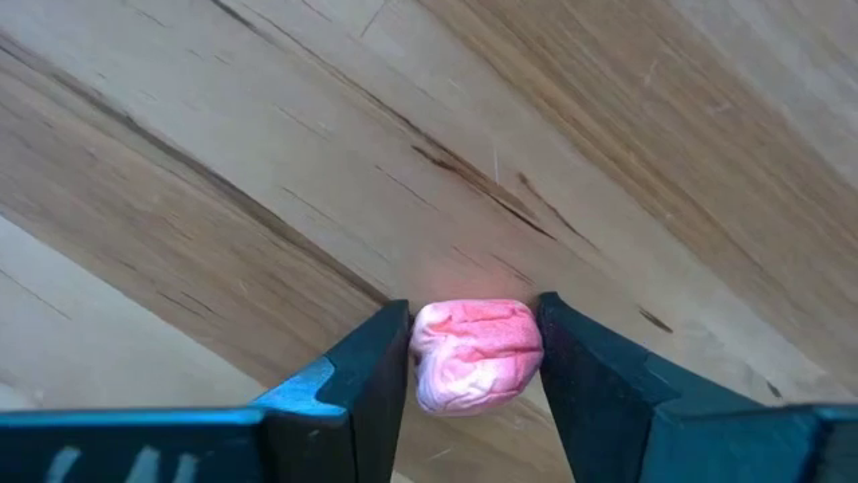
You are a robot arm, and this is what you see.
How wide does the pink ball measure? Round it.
0.03 m

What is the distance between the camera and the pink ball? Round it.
0.09 m

